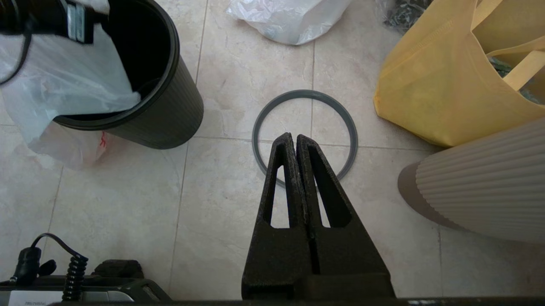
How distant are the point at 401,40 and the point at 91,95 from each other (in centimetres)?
58.4

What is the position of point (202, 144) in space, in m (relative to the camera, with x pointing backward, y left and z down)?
(-0.672, 0.170, -0.021)

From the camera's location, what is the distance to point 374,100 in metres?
0.668

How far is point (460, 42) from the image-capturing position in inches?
16.55

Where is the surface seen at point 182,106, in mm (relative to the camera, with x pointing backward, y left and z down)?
(-526, 173, -90)

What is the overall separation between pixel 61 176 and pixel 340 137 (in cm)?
68.4

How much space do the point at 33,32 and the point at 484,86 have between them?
0.611 metres

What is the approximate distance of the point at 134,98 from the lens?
438 millimetres

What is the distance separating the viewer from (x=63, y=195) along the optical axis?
25.73 inches

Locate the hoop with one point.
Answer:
(305, 93)

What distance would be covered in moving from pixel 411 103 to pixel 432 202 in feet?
0.670

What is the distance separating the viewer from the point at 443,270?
59.9 centimetres

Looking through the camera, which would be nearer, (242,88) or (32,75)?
(32,75)

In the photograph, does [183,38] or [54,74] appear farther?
[183,38]

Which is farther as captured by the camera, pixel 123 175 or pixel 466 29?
pixel 123 175

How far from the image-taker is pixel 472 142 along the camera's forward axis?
17.67 inches

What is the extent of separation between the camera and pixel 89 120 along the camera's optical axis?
40.9cm

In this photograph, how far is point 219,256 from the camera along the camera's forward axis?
24.40 inches
